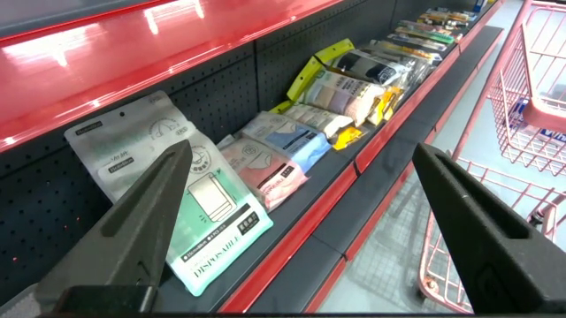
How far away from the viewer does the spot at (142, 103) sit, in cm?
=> 52.6 cm, roughly.
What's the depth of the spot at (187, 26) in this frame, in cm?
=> The camera is 16.8 cm from the spot at (187, 26).
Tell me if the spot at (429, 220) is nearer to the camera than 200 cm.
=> yes
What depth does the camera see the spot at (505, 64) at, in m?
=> 0.702 m or so.
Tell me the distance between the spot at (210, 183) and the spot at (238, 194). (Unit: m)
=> Best guess: 0.051 m.
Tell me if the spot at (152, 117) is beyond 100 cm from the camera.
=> no
